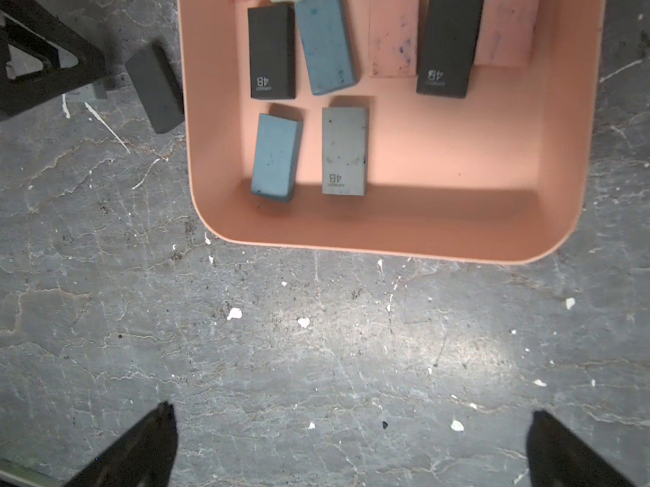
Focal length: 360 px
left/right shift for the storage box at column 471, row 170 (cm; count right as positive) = 6.0
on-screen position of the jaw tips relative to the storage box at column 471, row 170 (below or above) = below
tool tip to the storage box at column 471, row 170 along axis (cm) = 12.3
